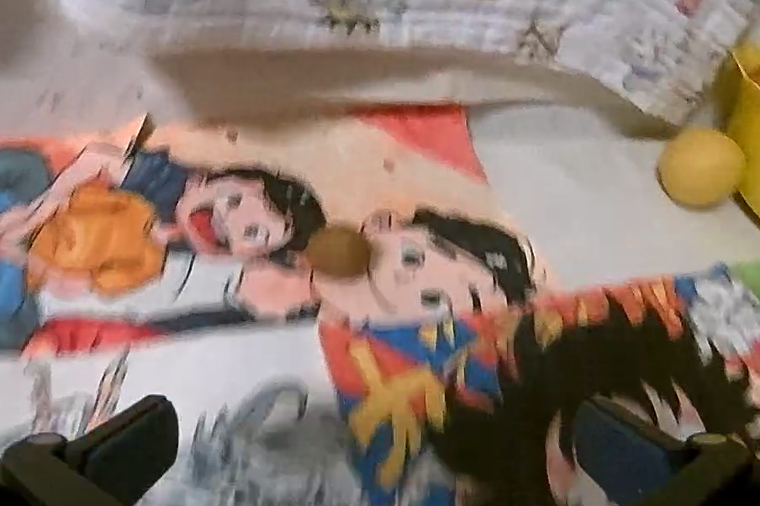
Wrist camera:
Input: If the small brown nut-like fruit at column 340, row 250 were pushed toward the right edge of the photo, would it get horizontally farther from the round yellow fruit at column 699, row 166?
Output: no
Input: Would moving the round yellow fruit at column 699, row 166 rightward in the camera view bring it horizontally closer to the small brown nut-like fruit at column 340, row 250?
Output: no
